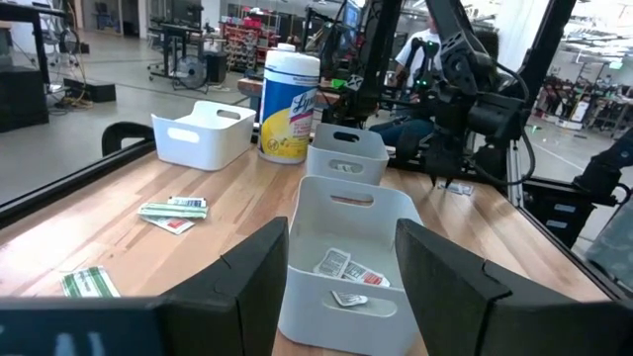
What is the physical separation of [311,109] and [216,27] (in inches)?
173.45

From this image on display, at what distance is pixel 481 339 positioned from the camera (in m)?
0.063

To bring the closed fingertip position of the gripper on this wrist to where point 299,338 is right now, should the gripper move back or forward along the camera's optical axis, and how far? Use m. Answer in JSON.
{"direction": "forward", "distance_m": 0.175}

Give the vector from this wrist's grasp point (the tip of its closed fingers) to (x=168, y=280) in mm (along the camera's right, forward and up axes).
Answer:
(-165, 219, -84)

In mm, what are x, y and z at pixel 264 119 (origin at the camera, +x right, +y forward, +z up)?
(-119, 705, 135)

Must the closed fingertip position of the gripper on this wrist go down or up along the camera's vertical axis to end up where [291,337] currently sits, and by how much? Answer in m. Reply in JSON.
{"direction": "down", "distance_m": 0.122}

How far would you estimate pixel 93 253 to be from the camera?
34.8 cm

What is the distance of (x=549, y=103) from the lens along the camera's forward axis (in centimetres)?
415.9

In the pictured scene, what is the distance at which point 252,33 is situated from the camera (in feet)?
13.844

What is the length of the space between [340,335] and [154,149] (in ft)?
1.833

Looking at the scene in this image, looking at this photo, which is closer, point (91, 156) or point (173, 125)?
point (173, 125)

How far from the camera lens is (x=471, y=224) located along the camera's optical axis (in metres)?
0.559

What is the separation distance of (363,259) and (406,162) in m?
0.440

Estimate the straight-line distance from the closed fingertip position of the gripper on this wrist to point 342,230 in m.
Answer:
0.344

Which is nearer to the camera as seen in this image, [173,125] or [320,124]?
[173,125]

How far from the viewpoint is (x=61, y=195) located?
0.448 meters

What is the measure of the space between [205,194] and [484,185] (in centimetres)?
63.1

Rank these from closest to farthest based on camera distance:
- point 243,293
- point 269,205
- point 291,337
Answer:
point 243,293, point 291,337, point 269,205

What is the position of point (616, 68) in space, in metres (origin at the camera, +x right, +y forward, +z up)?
(3.538, 3.766, 1.329)

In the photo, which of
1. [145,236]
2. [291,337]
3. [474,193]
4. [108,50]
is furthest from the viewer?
[108,50]

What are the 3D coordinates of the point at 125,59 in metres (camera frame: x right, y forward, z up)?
(-2.921, 4.781, 1.823)

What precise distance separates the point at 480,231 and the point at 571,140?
15.138ft

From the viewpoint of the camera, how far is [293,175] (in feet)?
2.135

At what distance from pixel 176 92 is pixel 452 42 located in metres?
4.710

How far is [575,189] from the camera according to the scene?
75.8 centimetres

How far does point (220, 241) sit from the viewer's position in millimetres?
405

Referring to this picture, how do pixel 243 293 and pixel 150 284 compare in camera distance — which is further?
pixel 150 284
